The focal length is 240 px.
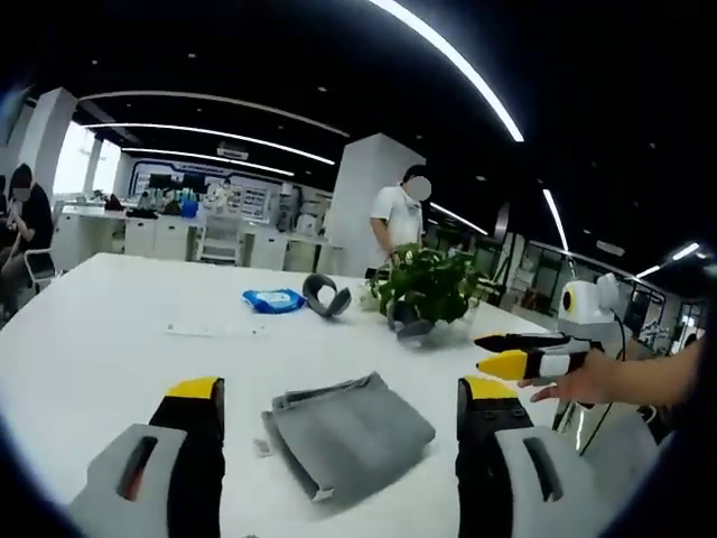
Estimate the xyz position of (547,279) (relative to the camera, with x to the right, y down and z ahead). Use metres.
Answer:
(5.836, 0.208, 5.264)

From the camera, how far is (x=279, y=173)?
5805mm

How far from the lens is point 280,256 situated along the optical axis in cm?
279.8

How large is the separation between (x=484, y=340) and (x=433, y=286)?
1.521 feet

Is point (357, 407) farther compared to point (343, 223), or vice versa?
point (343, 223)

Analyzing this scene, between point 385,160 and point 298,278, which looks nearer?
point 298,278

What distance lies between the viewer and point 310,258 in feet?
14.537

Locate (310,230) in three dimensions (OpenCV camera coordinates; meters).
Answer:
(-0.657, -0.693, 3.824)

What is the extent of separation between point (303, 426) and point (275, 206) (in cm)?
367.6

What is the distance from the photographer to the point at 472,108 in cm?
210.0

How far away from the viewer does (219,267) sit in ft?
3.013

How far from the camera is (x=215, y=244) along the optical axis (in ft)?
7.634

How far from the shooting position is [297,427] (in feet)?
0.819

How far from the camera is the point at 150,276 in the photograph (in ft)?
1.961

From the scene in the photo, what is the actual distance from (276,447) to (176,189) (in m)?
6.215

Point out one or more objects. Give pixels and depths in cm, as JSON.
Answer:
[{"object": "grey towel", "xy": [348, 435], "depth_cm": 24.9}]

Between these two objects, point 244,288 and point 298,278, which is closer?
point 244,288

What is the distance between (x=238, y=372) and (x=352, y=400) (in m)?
0.202
